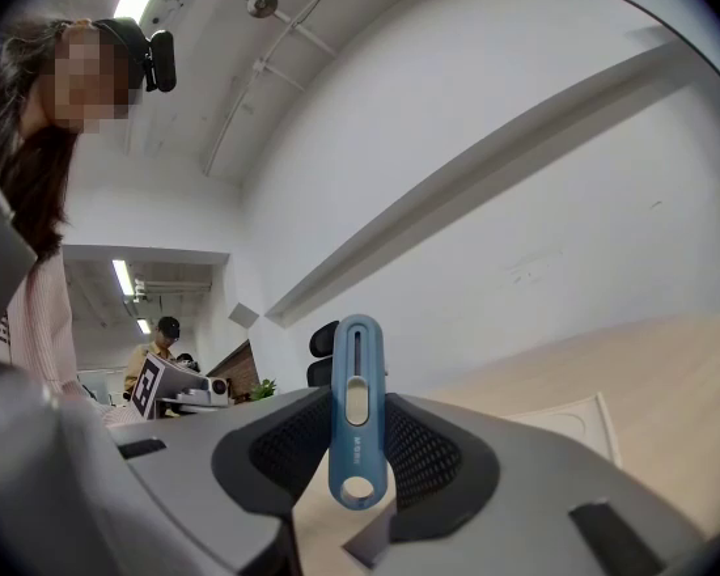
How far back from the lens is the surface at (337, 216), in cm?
I'd estimate 97.7 cm.
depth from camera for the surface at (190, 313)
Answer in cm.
About 370.9 cm.
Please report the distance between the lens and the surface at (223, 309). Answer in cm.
Maybe 238.0 cm.
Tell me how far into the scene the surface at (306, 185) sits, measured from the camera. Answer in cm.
The depth is 113.4 cm.
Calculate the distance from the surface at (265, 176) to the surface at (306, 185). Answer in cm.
About 72.7 cm apart.
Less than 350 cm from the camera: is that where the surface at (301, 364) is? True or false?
True.
